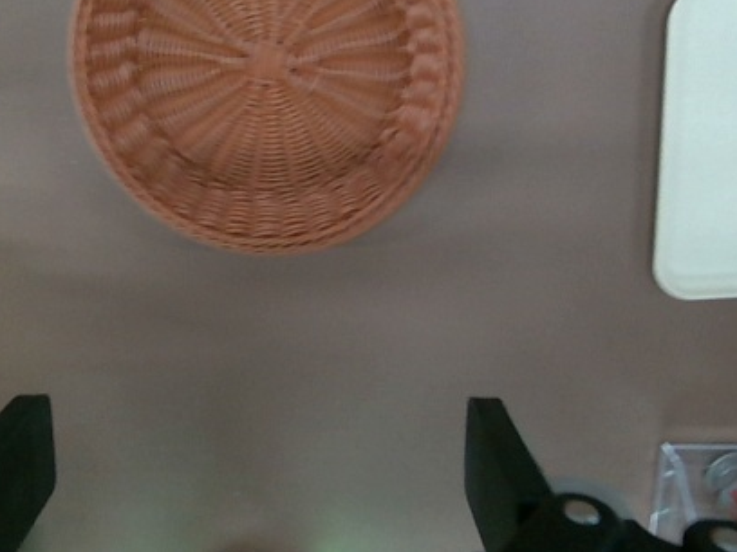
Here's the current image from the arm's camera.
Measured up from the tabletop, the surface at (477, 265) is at 0.0 centimeters.
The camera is 57.5 centimeters above the tabletop.
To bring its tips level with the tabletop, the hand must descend 43.2 centimeters.
